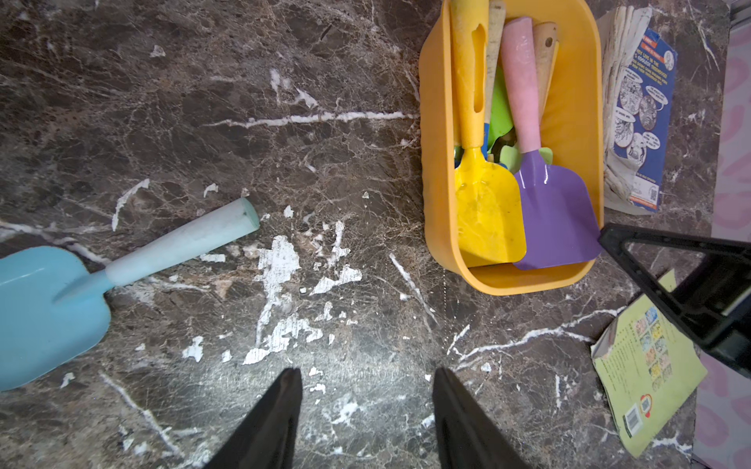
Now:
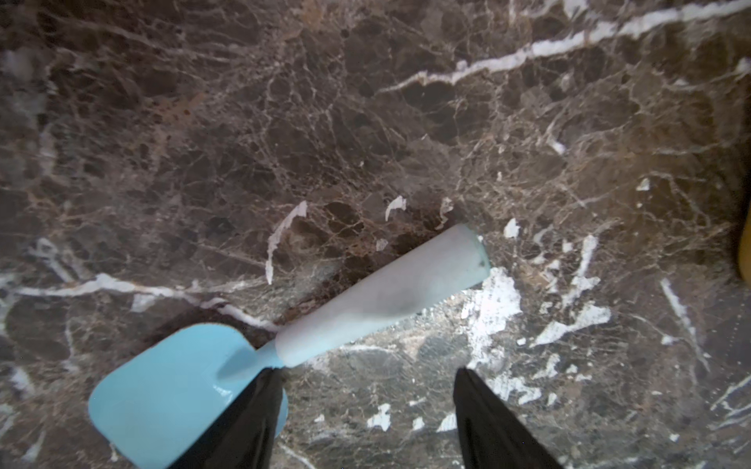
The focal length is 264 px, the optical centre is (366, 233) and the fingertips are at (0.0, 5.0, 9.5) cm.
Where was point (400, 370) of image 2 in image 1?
[211, 307]
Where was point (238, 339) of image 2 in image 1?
[78, 266]
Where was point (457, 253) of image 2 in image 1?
[232, 208]
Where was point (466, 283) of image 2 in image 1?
[237, 226]
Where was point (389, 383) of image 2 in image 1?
[202, 318]
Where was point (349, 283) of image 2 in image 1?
[170, 231]
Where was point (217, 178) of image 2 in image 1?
[87, 157]
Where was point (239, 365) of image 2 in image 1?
[72, 285]
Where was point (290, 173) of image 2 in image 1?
[140, 161]
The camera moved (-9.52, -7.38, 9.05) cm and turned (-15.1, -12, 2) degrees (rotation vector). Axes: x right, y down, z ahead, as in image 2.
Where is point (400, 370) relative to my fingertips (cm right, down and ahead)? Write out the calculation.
Same point in image 1: (211, 307)
Lens distortion: small
Corrected for the turn = (211, 307) rotated by (15.1, 12, -2) degrees = (283, 236)
Shift in y = 236 - 370 = -134 px
Pixels from centre = 236 - 233 = 3 px
Depth = (focal length * move down - pixels from centre * move ahead) / shift = (264 * (-7.38) - 3 * 9.05) / (-134) = (-1948.32 - 27.15) / (-134) = -1975.47 / (-134) = 14.7 cm
Right of the camera ~ 1.9 cm
Down from the camera ~ 7.2 cm
Offset = (right, down, depth) - fingertips = (1.9, 7.2, 14.7) - (0.0, 5.0, 9.5) = (1.9, 2.2, 5.2) cm
Would the fingertips close on that exact spot? no
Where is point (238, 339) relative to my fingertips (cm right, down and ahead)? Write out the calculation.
Same point in image 1: (78, 266)
Lens distortion: small
Corrected for the turn = (78, 266) rotated by (15.1, 12, -2) degrees = (178, 204)
Shift in y = 204 - 339 = -135 px
Pixels from centre = 204 - 233 = -29 px
Depth = (focal length * move down - pixels from centre * move ahead) / shift = (264 * (-7.38) - (-29) * 9.05) / (-135) = (-1948.32 - (-262.45)) / (-135) = -1685.87 / (-135) = 12.5 cm
Right of the camera ~ -6.1 cm
Down from the camera ~ 4.7 cm
Offset = (right, down, depth) - fingertips = (-6.1, 4.7, 12.5) - (0.0, 5.0, 9.5) = (-6.1, -0.3, 3.0) cm
Would the fingertips close on that exact spot? no
